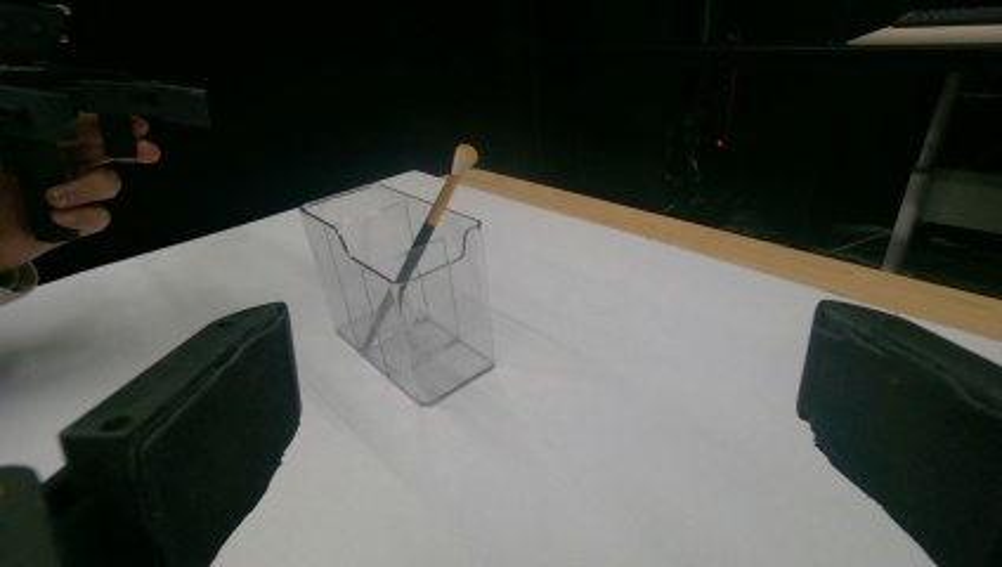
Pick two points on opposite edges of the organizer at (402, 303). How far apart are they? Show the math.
Physical span ~ 15.2 cm
Edges: (388, 184), (452, 392)
Span in the image = sqrt((452 - 388)**2 + (392 - 184)**2) = 218 px
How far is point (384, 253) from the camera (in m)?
0.352
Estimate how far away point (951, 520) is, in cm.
6.2
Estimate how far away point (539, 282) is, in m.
0.437
